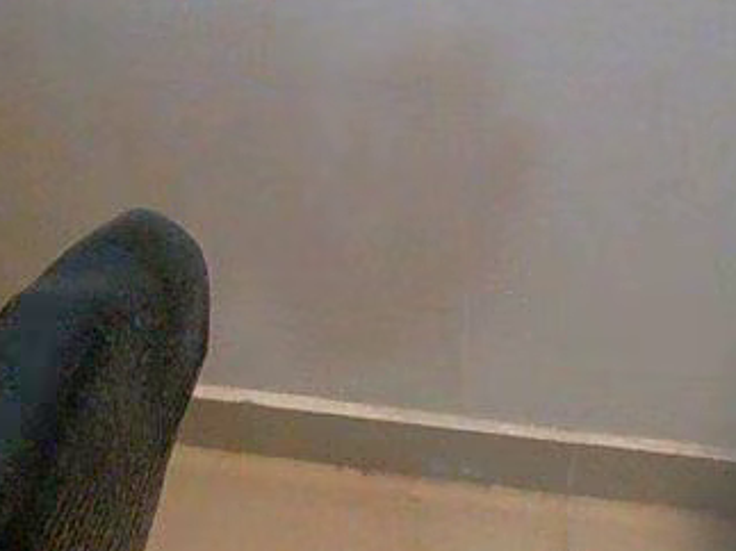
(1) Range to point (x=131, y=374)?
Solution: 7.8 centimeters from the camera.
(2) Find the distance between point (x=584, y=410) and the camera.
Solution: 76.4 centimeters or so.
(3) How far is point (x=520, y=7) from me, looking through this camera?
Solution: Roughly 47.3 centimeters from the viewpoint.
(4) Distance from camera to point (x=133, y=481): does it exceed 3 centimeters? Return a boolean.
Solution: true
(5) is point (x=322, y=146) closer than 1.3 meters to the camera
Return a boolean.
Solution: true
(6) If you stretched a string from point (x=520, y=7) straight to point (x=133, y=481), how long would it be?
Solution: approx 43.5 centimeters
